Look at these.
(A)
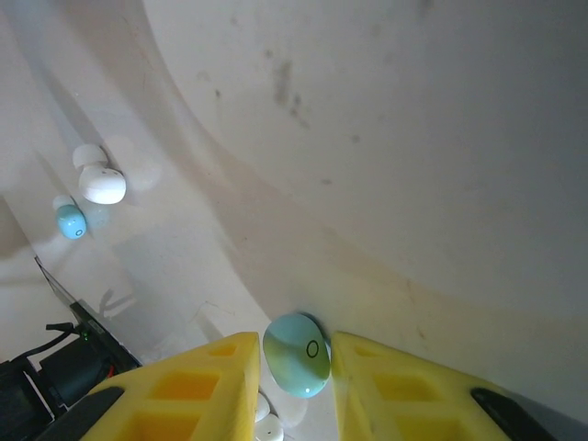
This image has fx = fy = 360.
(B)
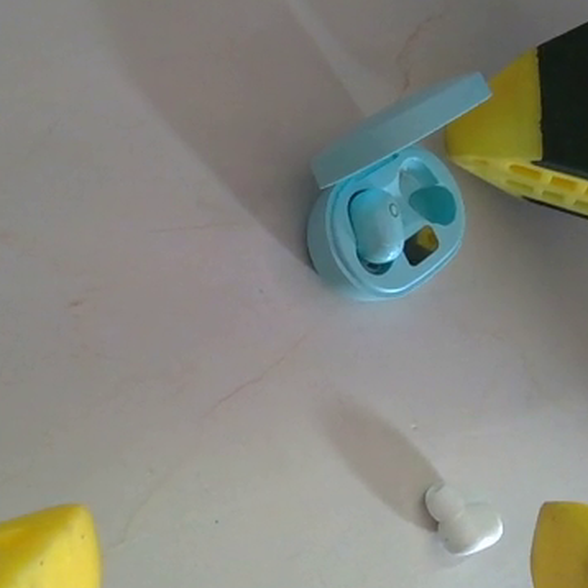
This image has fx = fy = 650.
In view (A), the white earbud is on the left.
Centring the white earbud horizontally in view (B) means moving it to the left.
